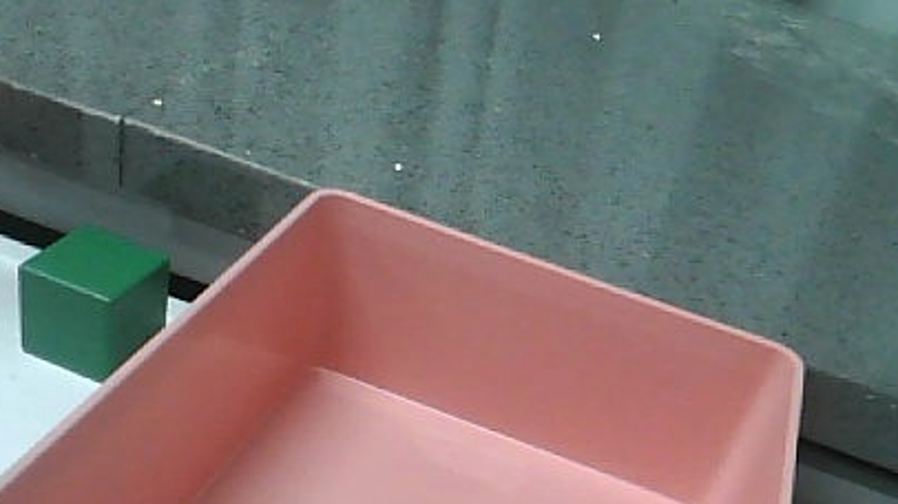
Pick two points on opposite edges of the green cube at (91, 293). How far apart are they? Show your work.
Real size ≈ 6.7 cm
Endpoints: (63, 365), (115, 235)
Size in pixels = √((115 - 63)² + (365 - 235)²) = 140 px
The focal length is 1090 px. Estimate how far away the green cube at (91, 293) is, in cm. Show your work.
Distance = focal length · real size / size in pixels = 1090 · 6.7 / 140 = 52.2 cm
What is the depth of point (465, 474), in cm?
52.3
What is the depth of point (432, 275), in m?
0.518
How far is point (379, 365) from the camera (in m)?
0.554
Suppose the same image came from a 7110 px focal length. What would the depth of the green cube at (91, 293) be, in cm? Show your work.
Distance = focal length · real size / size in pixels = 7110 · 6.7 / 140 = 340.3 cm
